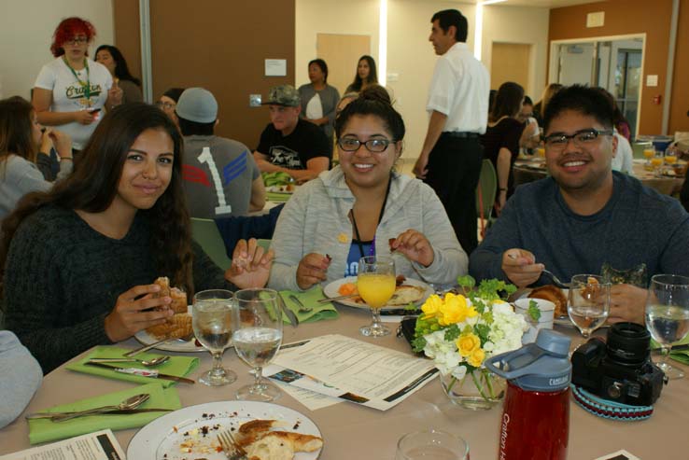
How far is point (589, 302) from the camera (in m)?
1.432
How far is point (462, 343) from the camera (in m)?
1.123
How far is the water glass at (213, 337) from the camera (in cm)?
132.7
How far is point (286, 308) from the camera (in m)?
1.582
